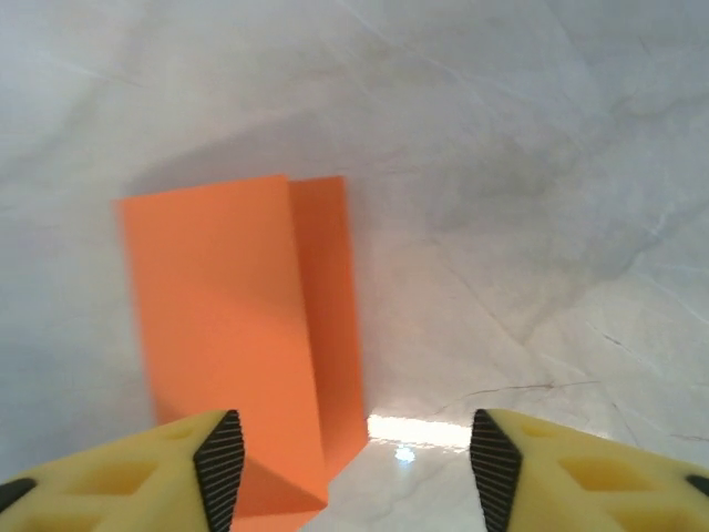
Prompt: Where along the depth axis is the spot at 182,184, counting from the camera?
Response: 16.7 centimetres

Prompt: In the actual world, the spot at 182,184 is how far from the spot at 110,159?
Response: 3.6 centimetres

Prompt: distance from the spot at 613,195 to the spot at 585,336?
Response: 4.2 centimetres

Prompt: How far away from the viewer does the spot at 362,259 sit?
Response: 14.9 centimetres

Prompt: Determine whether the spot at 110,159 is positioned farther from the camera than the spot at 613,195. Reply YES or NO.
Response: YES

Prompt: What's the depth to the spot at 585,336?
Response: 13.1 centimetres

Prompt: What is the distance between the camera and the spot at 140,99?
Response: 16.6 centimetres

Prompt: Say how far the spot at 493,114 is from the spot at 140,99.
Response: 13.1 centimetres

